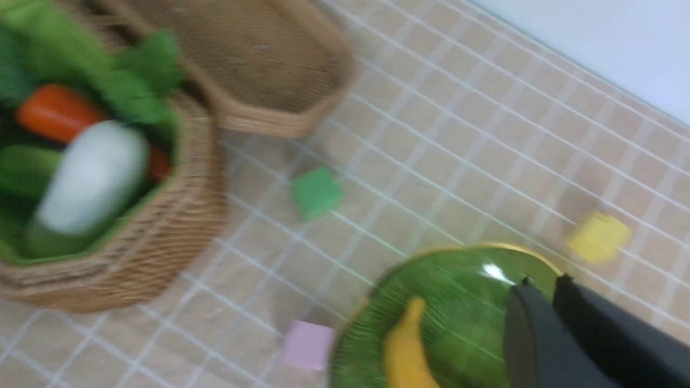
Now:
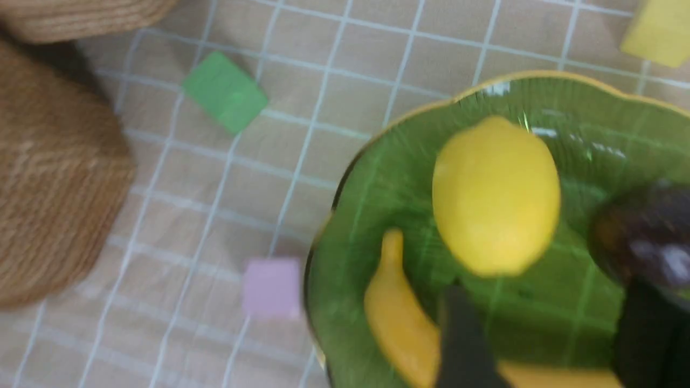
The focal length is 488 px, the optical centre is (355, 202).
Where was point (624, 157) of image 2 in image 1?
hidden
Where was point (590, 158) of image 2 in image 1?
hidden
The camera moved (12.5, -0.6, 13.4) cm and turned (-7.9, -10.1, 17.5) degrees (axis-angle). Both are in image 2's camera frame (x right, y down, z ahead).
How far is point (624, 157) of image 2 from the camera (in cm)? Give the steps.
In image 1: hidden, so can't triangulate
Estimated depth ≈ 25.7 cm
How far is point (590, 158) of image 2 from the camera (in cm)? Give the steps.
In image 1: hidden, so can't triangulate
Estimated depth ≈ 26.6 cm
